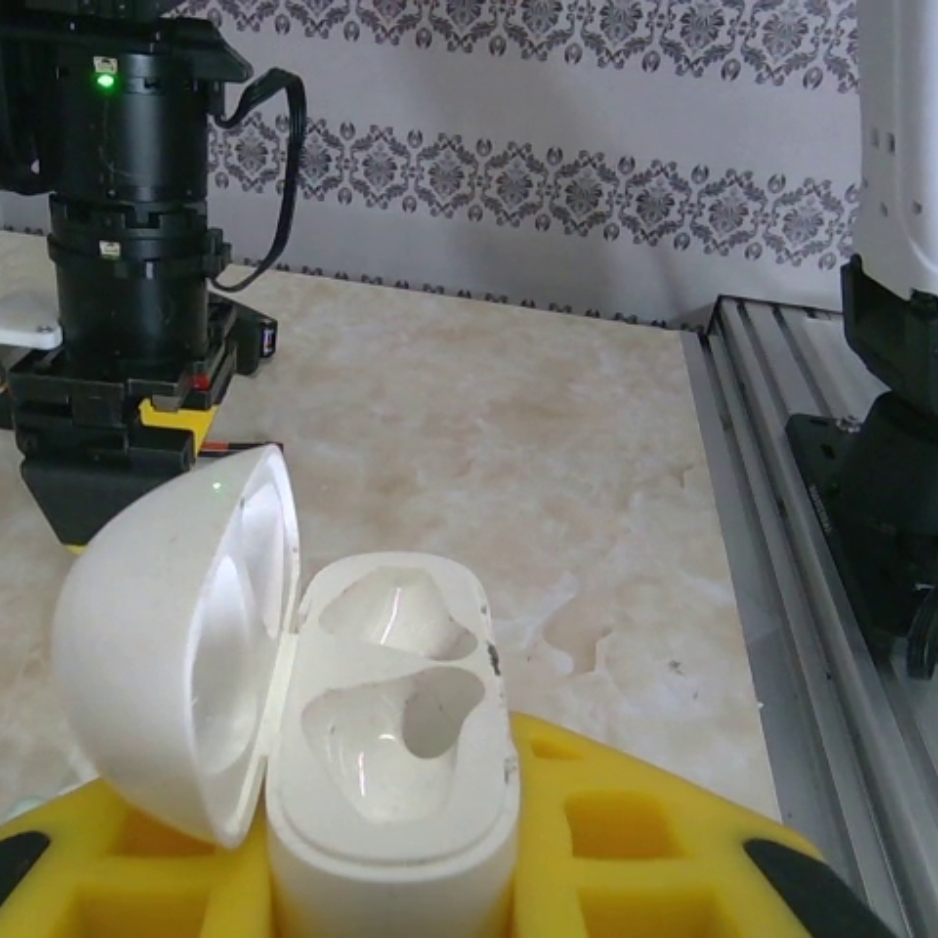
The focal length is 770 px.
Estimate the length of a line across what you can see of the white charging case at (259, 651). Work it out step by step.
True size ≈ 4.3 cm
Endpoints: (109, 523), (513, 869)
Size in the image = √((513 − 109)² + (869 − 523)²) = 532 px
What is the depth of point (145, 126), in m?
0.251
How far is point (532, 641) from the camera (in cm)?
32.7
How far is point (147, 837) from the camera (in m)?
0.065
